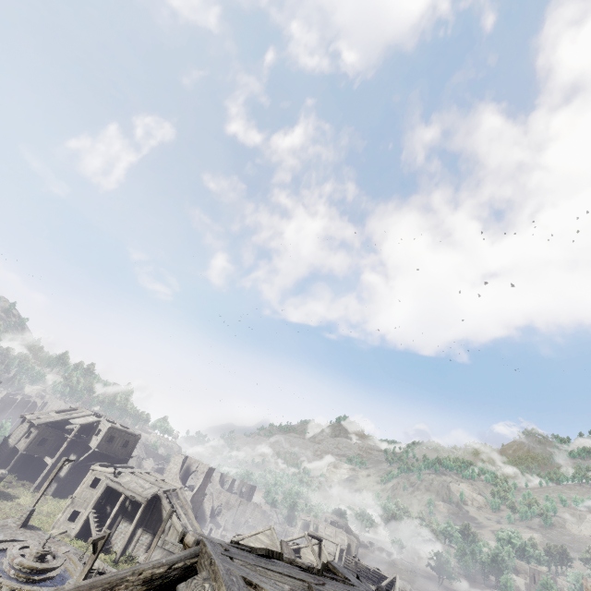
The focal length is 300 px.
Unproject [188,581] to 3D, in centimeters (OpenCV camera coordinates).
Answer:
(-191, 511, 529)

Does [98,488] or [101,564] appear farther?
[98,488]

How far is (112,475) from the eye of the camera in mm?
29547

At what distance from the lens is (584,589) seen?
2570 cm

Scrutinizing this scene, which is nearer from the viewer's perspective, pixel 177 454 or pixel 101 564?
pixel 101 564

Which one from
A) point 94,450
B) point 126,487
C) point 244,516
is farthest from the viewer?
point 244,516

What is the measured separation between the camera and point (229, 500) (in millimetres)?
78812

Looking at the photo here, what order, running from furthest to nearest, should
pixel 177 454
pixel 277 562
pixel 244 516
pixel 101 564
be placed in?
pixel 244 516 > pixel 177 454 > pixel 101 564 > pixel 277 562

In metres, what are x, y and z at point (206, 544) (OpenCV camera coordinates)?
(-1.89, 5.27, 6.26)

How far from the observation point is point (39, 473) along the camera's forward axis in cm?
3734

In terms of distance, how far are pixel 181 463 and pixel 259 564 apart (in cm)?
5157

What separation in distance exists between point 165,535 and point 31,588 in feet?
52.3

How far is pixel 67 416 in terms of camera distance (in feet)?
129

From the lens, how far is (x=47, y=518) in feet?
92.7

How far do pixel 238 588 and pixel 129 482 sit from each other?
107ft

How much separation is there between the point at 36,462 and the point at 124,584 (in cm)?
4560

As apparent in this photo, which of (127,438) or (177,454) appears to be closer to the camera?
(127,438)

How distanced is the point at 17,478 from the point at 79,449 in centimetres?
637

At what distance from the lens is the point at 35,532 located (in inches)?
874

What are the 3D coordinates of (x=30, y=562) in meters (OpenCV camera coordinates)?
(-14.84, 15.00, 16.58)

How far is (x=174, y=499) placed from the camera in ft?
107

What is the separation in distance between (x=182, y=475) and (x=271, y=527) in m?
28.2

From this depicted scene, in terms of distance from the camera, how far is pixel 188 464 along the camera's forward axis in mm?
53875
